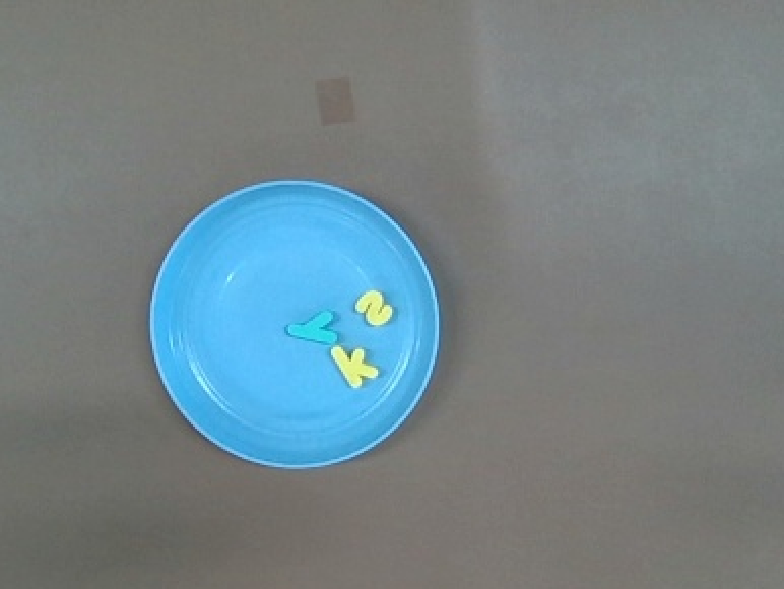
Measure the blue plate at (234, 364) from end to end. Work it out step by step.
Real span ≈ 19.9 cm
Endpoints: (151, 324), (441, 324)
Apparent span = 441 - 151 = 290 px
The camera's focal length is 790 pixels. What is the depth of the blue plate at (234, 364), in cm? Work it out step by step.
Depth = focal length × real span / apparent span = 790 × 19.9 / 290 = 54.2 cm
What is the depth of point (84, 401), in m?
0.57
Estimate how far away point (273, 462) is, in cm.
55.5
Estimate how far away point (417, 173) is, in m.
0.55
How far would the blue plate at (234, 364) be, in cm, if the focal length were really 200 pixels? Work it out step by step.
Depth = focal length × real span / apparent span = 200 × 19.9 / 290 = 13.7 cm
